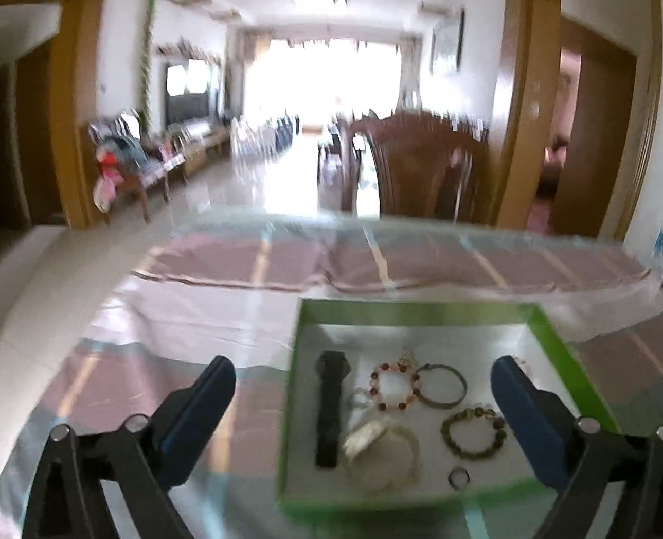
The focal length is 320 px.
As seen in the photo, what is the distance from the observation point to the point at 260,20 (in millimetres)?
4197

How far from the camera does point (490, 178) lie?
6.905ft

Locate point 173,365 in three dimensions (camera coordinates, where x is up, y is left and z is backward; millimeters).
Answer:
(-107, 181, -314)

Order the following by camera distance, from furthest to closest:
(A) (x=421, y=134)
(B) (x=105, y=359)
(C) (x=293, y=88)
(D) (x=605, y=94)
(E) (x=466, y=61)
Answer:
(C) (x=293, y=88) > (E) (x=466, y=61) > (D) (x=605, y=94) > (A) (x=421, y=134) > (B) (x=105, y=359)

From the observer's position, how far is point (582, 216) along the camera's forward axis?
2358 millimetres

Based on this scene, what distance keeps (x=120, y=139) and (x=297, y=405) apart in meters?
3.086

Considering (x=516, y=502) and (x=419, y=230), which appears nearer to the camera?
(x=516, y=502)

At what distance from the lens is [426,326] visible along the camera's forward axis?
32.9 cm

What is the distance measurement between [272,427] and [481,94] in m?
3.115

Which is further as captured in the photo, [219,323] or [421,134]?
[421,134]

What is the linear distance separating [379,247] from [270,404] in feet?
1.180

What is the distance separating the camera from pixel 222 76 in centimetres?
455.4

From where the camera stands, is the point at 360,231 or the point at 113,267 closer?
the point at 360,231

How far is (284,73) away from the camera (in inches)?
192.23

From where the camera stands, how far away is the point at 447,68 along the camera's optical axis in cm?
322.3

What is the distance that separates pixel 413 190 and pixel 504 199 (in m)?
1.480

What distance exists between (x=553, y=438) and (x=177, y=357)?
0.360 m

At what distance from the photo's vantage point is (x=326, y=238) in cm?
58.6

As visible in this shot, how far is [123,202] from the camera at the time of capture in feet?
9.098

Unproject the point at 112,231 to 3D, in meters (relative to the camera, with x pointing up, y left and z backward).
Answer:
(0.328, 1.987, -2.336)

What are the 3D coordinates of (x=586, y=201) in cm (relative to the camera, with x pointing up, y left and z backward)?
(67.0, -245.8, -228.3)

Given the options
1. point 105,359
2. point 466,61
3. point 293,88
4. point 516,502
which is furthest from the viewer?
point 293,88

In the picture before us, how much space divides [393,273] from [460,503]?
1.226 ft
